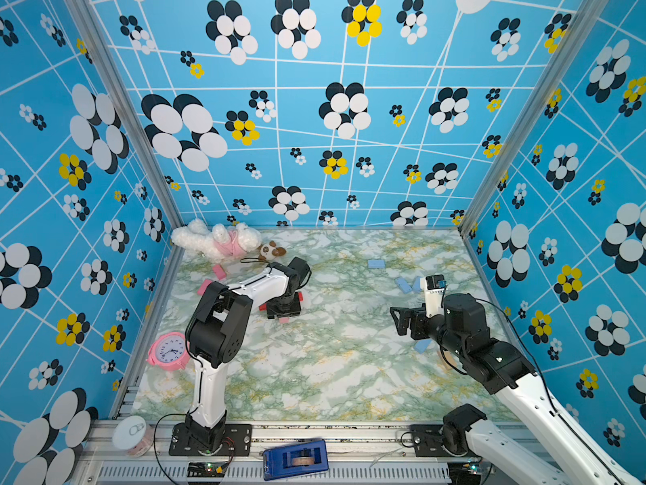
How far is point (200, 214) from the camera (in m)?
1.219
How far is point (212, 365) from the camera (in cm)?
54.5
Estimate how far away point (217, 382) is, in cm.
59.4
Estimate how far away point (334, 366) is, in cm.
87.6
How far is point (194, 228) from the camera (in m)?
1.136
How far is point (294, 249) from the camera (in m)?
1.159
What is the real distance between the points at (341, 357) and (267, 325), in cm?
25.2
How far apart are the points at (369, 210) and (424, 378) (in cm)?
64.7
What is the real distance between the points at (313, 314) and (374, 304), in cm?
21.1
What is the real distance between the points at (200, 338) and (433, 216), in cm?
104.7
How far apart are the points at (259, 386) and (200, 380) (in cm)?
29.7
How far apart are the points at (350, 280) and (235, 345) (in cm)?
60.0
